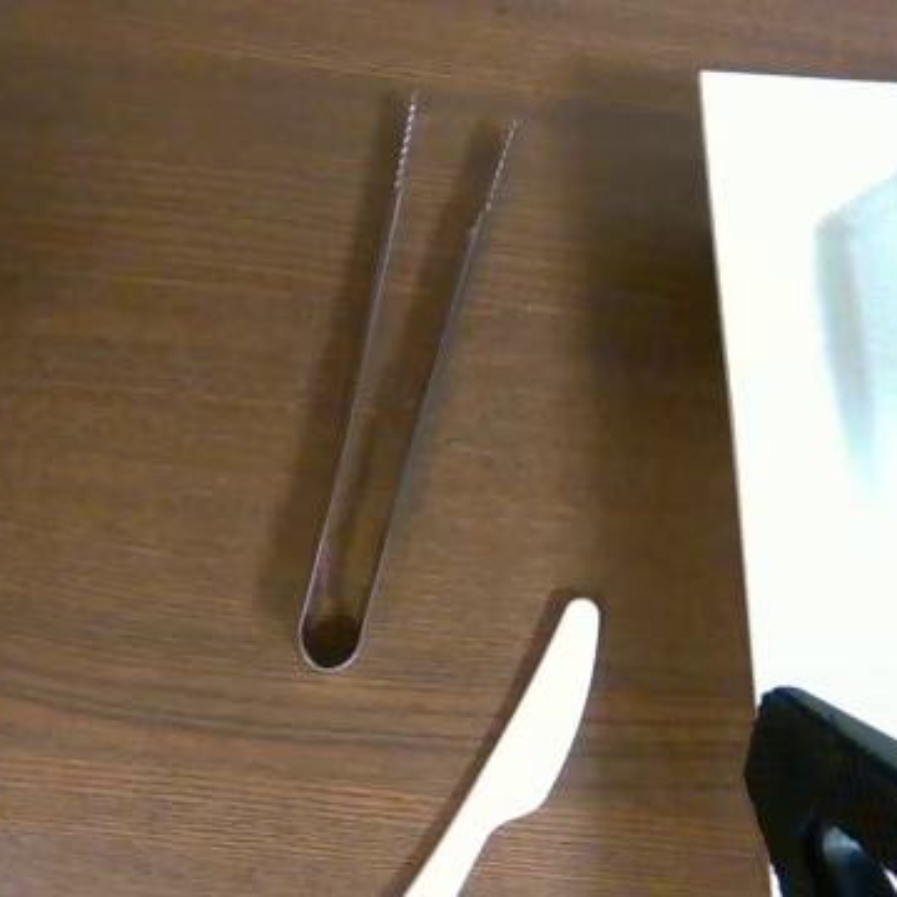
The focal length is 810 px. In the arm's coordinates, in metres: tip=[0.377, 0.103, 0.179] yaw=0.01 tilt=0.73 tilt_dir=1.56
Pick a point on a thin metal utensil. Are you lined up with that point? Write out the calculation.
Thin metal utensil: at (330, 621)
Going straight down, the gripper lands at: (357, 698)
Error right in the image ≈ -0.010 m
Error up in the image ≈ 0.026 m
Image right, in the arm's axes = (cos(yaw), sin(yaw)) = (cos(0.01), sin(0.01)) = (1.000, 0.010)
Image up, in the arm's axes = (-sin(yaw), cos(yaw)) = (-0.010, 1.000)
Move = error right × image right + error up × image up = -0.010 × (1.000, 0.010) + 0.026 × (-0.010, 1.000) = (-0.010, 0.026) m
New position = tip + move = (0.377, 0.103) + (-0.010, 0.026) = (0.367, 0.129) m
Distance to move = √((-0.010)² + 0.026²) = 0.028 m
Lined up (within 0.02 m)? 0.028 ≥ 0.02, so no
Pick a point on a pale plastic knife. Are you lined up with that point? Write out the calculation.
Pale plastic knife: at (517, 776)
Going straight down, the gripper lands at: (357, 698)
Error right in the image ≈ 0.055 m
Error up in the image ≈ -0.025 m
Image right, in the arm's axes = (cos(yaw), sin(yaw)) = (cos(0.01), sin(0.01)) = (1.000, 0.010)
Image up, in the arm's axes = (-sin(yaw), cos(yaw)) = (-0.010, 1.000)
Move = error right × image right + error up × image up = 0.055 × (1.000, 0.010) + (-0.025) × (-0.010, 1.000) = (0.055, -0.024) m
New position = tip + move = (0.377, 0.103) + (0.055, -0.024) = (0.432, 0.079) m
Distance to move = √(0.055² + (-0.024)²) = 0.060 m
Lined up (within 0.02 m)? 0.060 ≥ 0.02, so no
